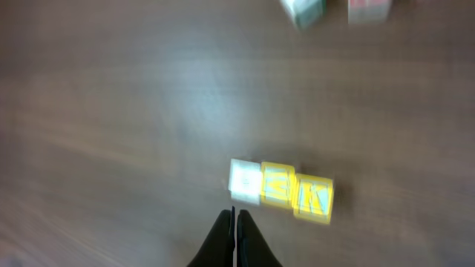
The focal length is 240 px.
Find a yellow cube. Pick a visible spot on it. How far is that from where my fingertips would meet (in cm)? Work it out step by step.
Where the fingertips would meet: at (234, 221), depth: about 9.5 cm
Yellow cube: at (312, 202), depth: about 19.3 cm
Ahead = object depth - fingertip depth = 19.3 - 9.5 = 9.8 cm
Right of the fingertips: about 6.2 cm
Down from the fingertips: about 2.1 cm
Total distance = sqrt(ahead^2 + right^2 + down^2) = sqrt(9.8^2 + 6.2^2 + 2.1^2) = 11.8 cm
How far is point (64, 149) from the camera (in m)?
0.379
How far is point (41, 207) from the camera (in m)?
0.403
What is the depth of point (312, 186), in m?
0.193
